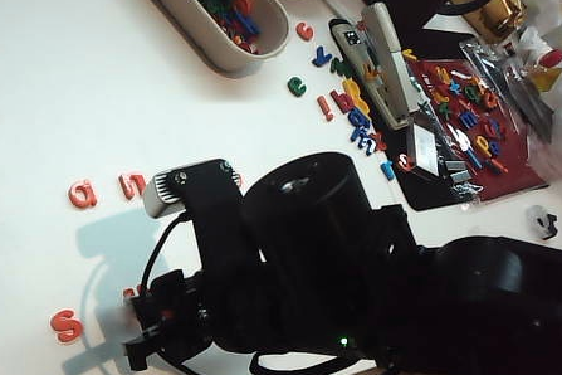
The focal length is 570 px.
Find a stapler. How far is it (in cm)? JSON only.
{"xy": [371, 49], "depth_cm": 75.3}
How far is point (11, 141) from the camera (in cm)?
47.4
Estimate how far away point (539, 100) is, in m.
0.977
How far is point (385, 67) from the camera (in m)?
0.728
